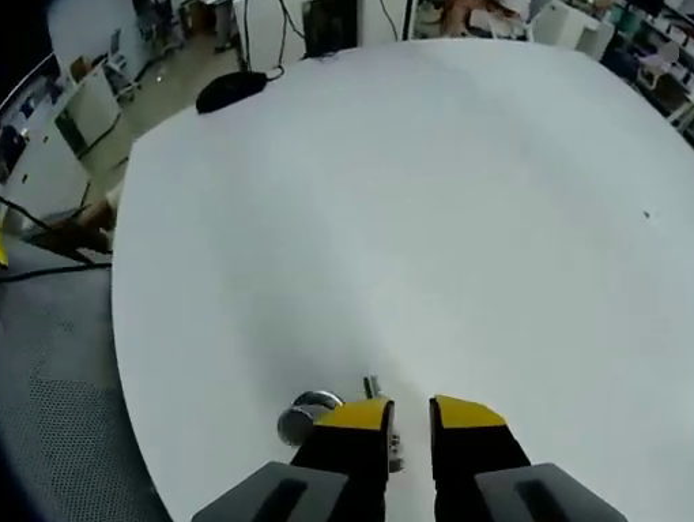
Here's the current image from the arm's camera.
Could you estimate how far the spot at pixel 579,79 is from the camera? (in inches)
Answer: Maybe 14.6 in.
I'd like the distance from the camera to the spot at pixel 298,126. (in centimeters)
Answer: Depth: 29.5 cm.
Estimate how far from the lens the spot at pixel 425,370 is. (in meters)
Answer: The depth is 0.168 m.
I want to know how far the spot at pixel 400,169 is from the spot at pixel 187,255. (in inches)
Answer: 8.1 in or so.
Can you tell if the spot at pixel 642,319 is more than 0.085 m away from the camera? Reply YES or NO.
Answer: YES
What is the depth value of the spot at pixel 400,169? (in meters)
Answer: It's 0.248 m away.
